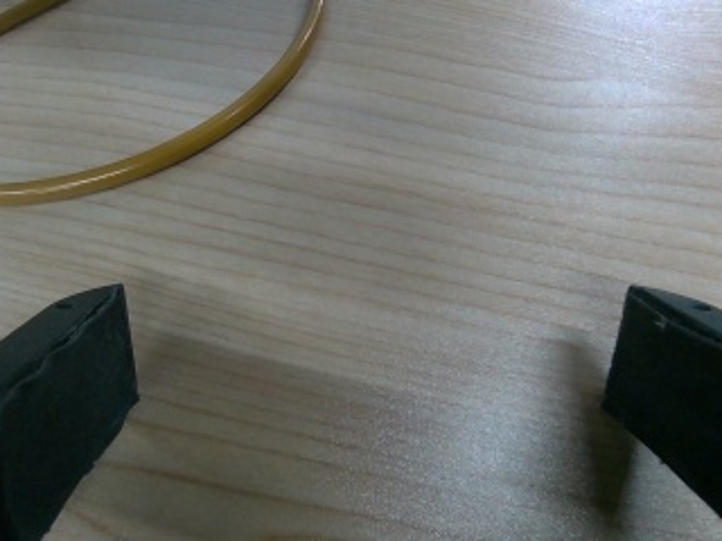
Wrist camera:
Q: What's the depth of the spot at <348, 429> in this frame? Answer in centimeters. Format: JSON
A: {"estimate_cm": 13.4}
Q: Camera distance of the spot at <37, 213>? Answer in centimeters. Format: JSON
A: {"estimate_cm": 15.8}
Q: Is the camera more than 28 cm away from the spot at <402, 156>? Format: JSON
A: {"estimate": false}
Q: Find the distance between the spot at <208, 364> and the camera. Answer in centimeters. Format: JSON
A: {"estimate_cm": 14.0}
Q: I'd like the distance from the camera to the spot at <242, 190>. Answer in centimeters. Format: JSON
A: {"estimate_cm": 16.7}
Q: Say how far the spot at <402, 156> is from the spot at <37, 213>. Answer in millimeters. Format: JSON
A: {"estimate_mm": 128}
